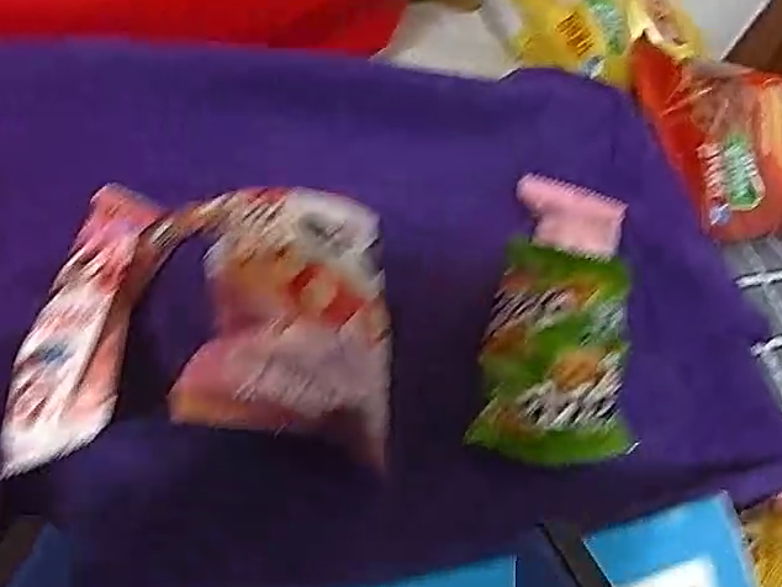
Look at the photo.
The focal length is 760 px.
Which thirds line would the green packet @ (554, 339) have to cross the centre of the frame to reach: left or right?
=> Left.
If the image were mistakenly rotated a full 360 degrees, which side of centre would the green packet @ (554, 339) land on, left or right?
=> Right.
